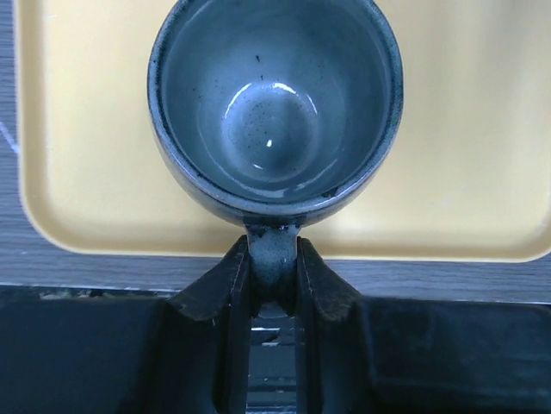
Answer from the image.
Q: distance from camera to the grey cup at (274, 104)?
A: 0.143 m
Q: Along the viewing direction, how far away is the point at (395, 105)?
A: 0.108 m
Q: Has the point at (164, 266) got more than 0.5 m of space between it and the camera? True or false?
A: False
